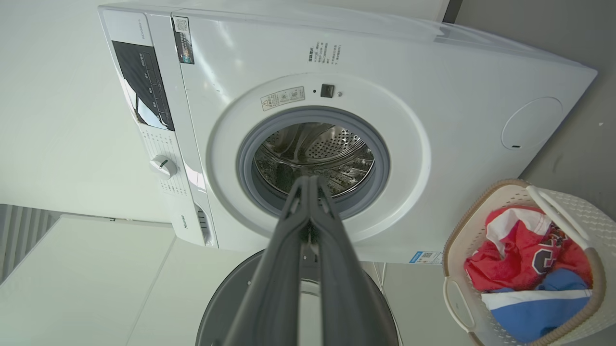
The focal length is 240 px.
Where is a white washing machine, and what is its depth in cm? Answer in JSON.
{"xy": [407, 107], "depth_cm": 41.4}
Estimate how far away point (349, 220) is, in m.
0.62
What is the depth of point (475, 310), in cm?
47.9
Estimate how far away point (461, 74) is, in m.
0.38
